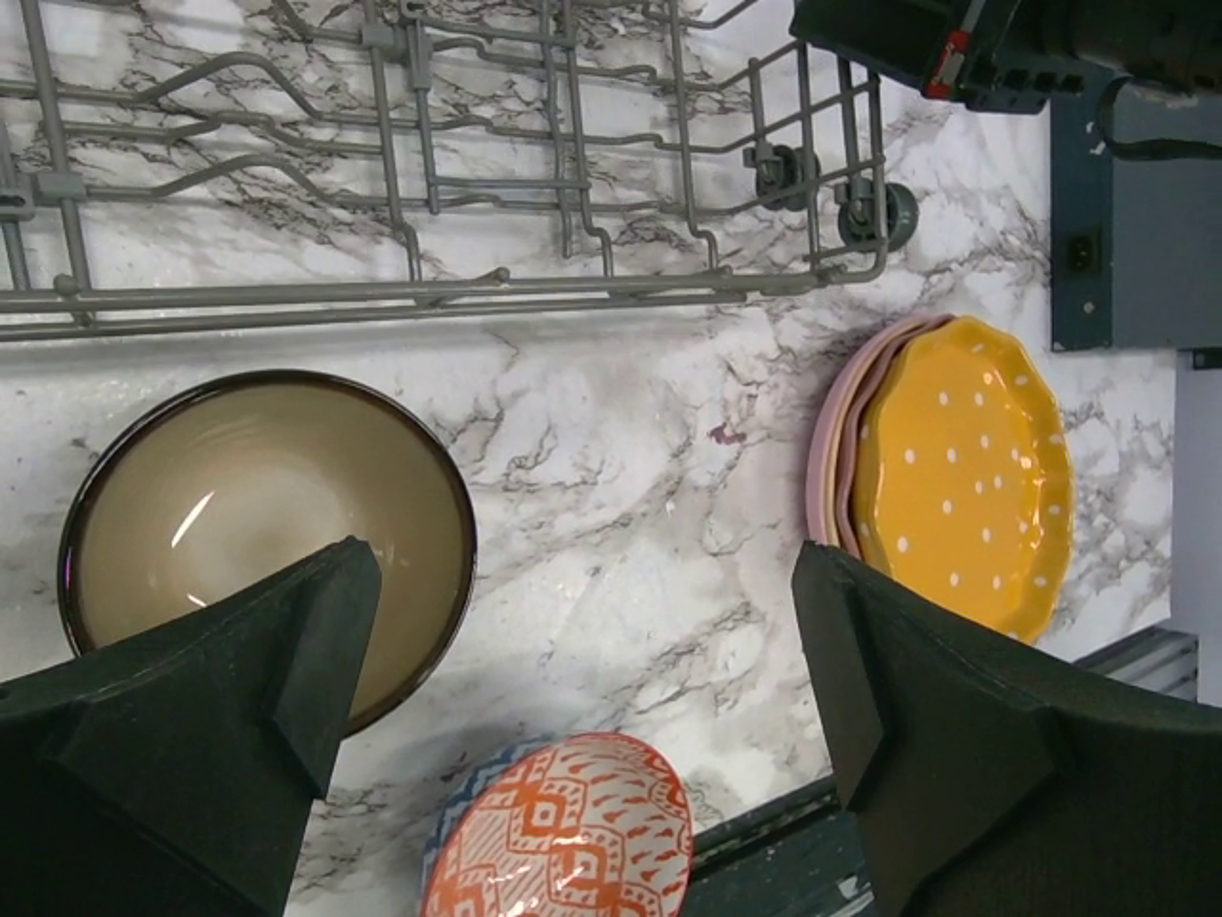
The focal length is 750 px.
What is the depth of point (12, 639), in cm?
22.7
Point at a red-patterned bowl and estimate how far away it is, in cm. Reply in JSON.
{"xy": [583, 831], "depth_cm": 33.2}
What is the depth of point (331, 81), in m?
0.27
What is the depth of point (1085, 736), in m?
0.06
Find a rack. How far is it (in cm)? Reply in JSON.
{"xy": [680, 113], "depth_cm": 35.8}
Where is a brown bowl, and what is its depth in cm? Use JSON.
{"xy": [249, 472], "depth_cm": 25.6}
